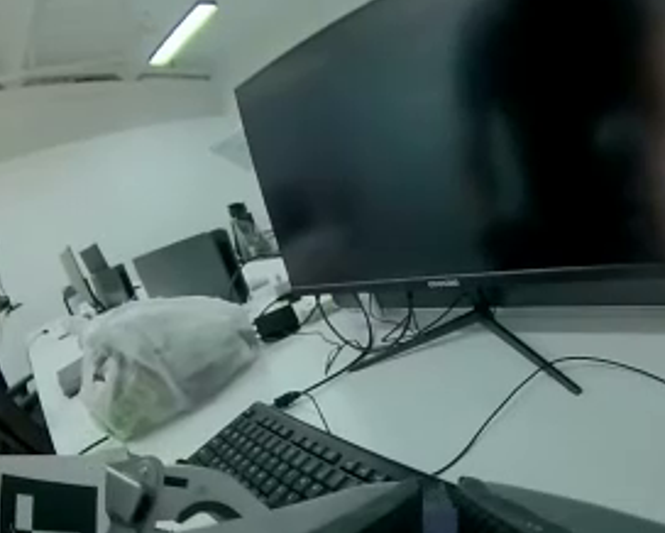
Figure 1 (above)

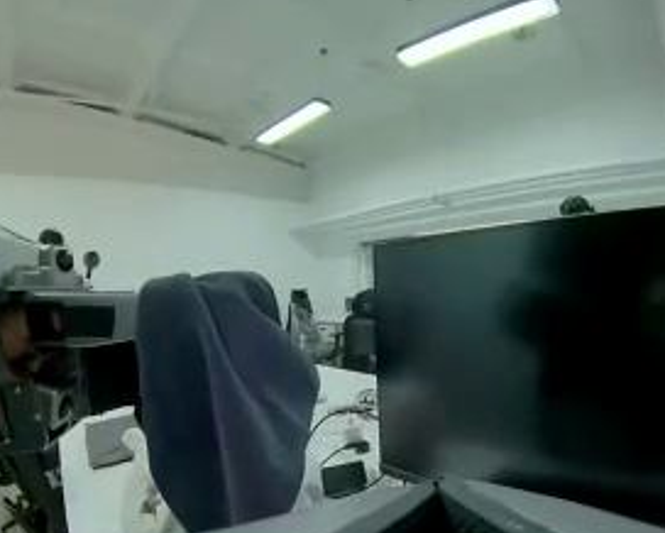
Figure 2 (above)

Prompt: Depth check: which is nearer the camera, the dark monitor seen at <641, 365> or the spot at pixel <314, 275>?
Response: The dark monitor seen at <641, 365>.

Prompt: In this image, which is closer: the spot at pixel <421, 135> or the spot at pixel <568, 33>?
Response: The spot at pixel <568, 33>.

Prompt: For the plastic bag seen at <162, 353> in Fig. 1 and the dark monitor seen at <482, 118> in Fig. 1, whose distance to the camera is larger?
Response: The plastic bag.

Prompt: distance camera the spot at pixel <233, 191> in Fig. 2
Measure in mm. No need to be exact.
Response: About 5206 millimeters.

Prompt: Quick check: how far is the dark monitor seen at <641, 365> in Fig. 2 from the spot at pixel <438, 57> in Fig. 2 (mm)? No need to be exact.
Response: About 3757 millimeters.

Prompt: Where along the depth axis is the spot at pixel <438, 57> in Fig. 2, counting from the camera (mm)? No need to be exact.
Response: About 3283 millimeters.

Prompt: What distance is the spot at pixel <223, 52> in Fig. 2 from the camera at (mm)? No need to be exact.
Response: About 3613 millimeters.

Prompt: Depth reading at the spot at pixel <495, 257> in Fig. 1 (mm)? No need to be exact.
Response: About 391 millimeters.

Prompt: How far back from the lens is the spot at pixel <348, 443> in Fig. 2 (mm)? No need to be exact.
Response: About 792 millimeters.

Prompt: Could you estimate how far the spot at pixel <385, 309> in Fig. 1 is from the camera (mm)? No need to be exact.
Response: About 714 millimeters.

